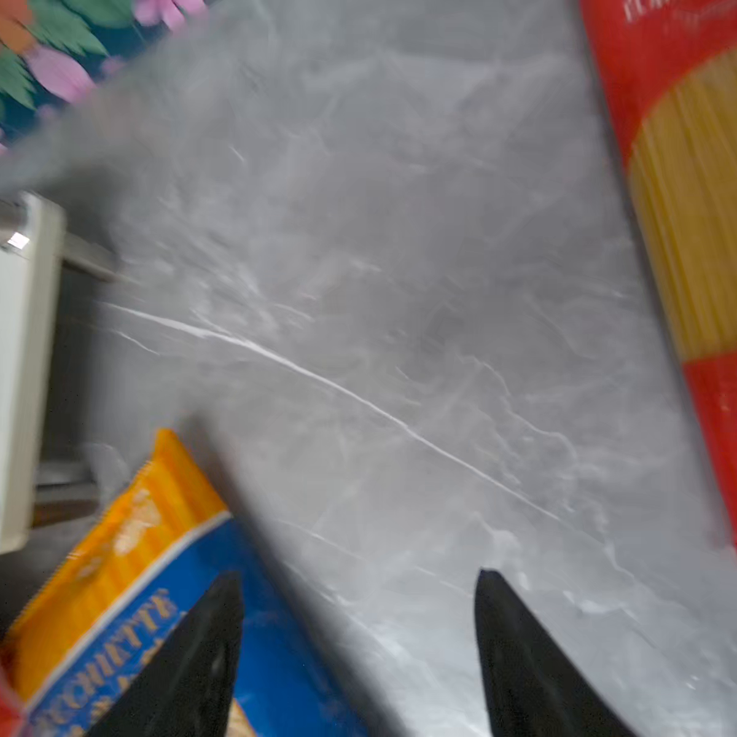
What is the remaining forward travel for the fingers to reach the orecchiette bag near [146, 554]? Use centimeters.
8.3 cm

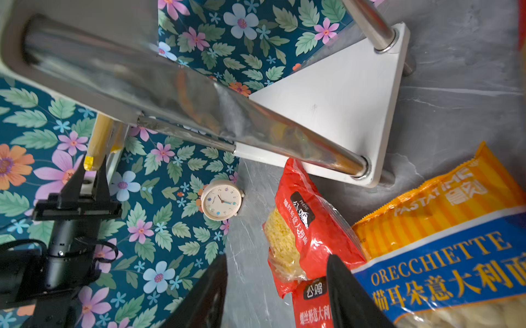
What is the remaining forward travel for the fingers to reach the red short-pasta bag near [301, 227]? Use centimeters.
14.4 cm

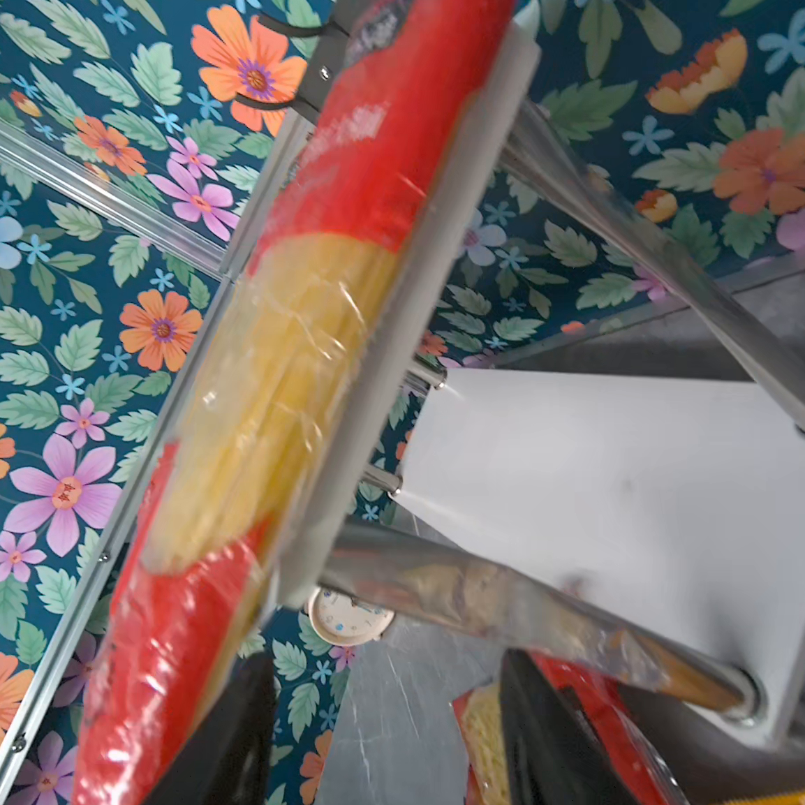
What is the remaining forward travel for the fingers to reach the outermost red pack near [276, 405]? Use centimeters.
5.6 cm

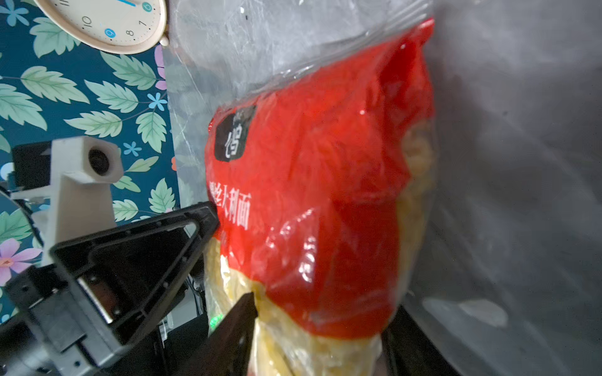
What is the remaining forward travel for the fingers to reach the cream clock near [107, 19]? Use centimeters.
26.6 cm

